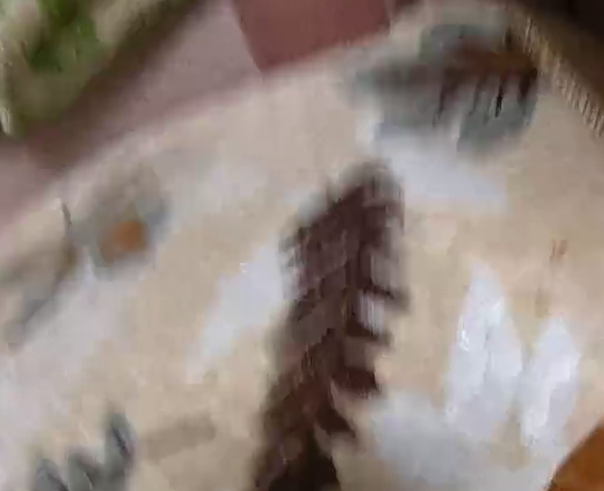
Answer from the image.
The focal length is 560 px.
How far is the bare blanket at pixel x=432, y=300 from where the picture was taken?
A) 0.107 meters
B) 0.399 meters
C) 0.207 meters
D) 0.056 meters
C
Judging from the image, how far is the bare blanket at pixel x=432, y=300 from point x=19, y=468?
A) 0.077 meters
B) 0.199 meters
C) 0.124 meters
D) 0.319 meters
B
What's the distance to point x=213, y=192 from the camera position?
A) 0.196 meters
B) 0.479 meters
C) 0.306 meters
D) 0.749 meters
C
